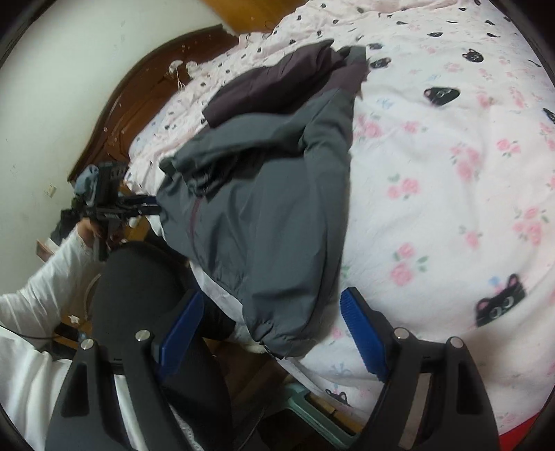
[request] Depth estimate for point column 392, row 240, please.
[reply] Its depth is about 0.094 m.
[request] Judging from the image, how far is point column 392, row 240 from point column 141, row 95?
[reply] Approximately 1.701 m.
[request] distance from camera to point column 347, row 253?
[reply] I'd say 0.115 m.
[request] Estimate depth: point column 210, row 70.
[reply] It's about 1.016 m away.
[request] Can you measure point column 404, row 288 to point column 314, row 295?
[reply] It comes to 0.050 m.
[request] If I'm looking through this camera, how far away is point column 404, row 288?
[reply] About 0.084 m from the camera.
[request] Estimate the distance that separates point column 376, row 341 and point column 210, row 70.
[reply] 1.485 m
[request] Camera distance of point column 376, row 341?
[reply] It's about 0.067 m away.
